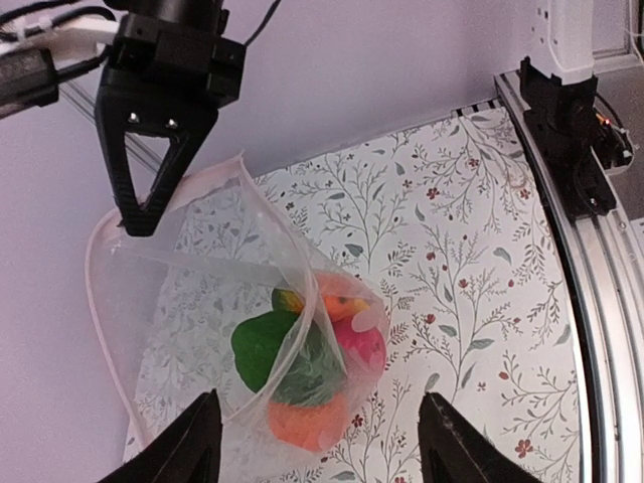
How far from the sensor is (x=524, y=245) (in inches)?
13.87

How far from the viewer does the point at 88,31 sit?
120mm

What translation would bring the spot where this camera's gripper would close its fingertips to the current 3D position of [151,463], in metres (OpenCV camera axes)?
(-0.035, -0.004, -0.038)

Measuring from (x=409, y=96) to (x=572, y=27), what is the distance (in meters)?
0.373

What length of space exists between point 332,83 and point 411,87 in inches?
5.47

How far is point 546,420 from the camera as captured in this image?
0.250 metres

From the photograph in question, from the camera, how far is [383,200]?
19.50 inches

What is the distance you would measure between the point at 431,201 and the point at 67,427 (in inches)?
27.84

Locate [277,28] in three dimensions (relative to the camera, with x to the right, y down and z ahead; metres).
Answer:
(-0.066, -0.331, 0.475)

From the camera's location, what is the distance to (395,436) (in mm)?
320

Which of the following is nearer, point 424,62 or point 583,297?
point 583,297

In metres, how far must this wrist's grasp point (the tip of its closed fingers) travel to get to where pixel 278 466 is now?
0.357

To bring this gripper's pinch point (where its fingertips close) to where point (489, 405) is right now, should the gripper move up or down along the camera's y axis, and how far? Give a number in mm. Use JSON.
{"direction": "down", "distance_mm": 117}

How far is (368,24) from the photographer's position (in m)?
0.462

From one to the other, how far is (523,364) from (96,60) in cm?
42.4

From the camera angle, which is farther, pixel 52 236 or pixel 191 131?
pixel 52 236

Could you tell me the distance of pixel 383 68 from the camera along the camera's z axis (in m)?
0.528

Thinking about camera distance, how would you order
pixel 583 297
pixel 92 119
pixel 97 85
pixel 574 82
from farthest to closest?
pixel 92 119 → pixel 97 85 → pixel 583 297 → pixel 574 82

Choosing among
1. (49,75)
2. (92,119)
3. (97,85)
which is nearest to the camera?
(49,75)

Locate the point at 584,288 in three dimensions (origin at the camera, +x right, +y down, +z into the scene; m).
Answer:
(0.284, 0.055, 0.290)

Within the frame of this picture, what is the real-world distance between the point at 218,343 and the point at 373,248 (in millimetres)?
284

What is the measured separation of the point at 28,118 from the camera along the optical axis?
0.468 metres

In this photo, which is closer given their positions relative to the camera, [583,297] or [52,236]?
[583,297]

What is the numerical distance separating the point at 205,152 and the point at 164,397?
0.501 meters

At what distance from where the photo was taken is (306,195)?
58.7cm

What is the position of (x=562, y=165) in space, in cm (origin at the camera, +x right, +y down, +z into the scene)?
(30.9, -9.1, 35.3)

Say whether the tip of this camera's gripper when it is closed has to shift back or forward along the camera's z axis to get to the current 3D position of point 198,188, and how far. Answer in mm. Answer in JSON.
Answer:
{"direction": "forward", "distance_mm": 104}
